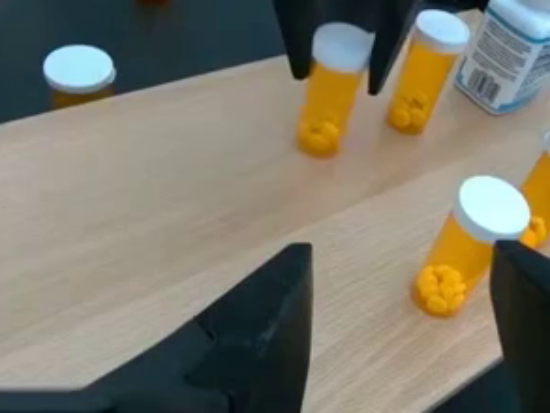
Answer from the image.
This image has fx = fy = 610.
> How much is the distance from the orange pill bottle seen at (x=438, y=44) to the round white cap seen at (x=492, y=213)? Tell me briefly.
roughly 10 cm
